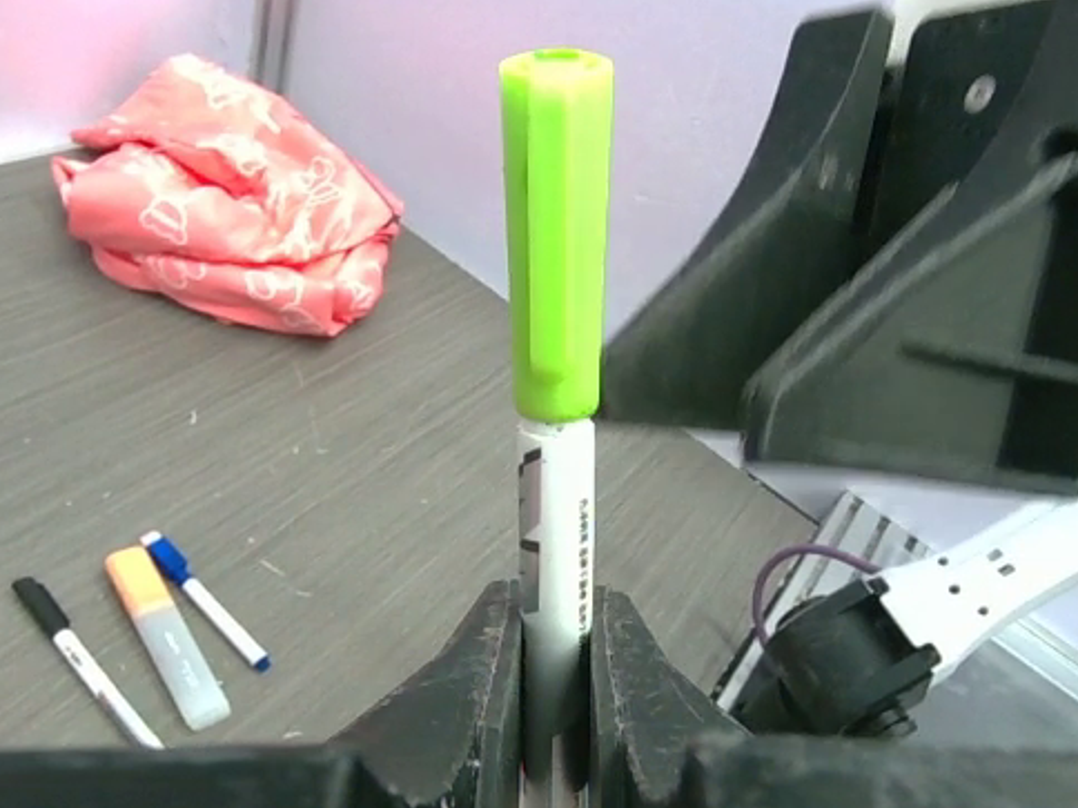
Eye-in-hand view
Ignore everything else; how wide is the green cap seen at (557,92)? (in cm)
1.1 centimetres

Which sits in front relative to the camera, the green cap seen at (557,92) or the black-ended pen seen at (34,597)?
the green cap

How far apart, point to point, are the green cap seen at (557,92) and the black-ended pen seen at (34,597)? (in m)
0.483 metres

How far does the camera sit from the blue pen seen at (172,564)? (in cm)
50.7 centimetres

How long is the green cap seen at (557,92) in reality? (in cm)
4.1 centimetres

